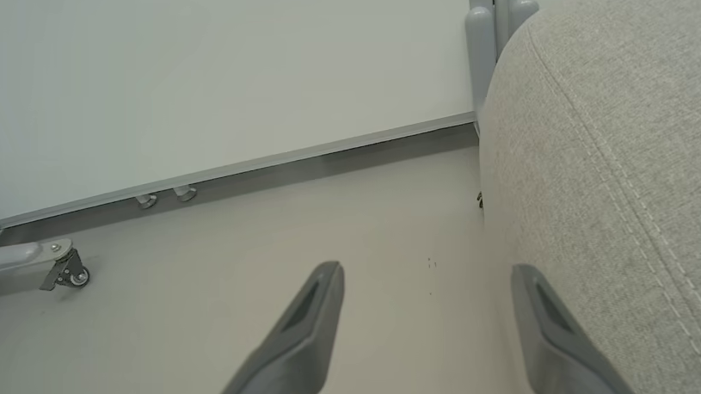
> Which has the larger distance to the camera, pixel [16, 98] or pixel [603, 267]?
Pixel [16, 98], by depth.
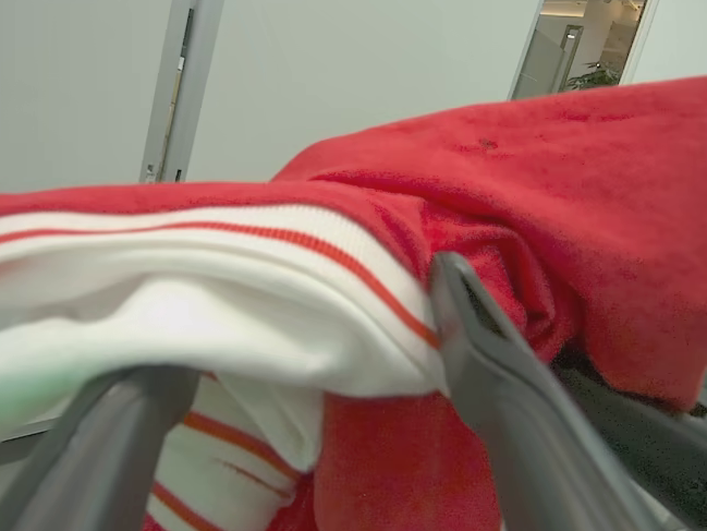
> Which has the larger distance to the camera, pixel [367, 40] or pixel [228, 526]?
Pixel [367, 40], by depth.
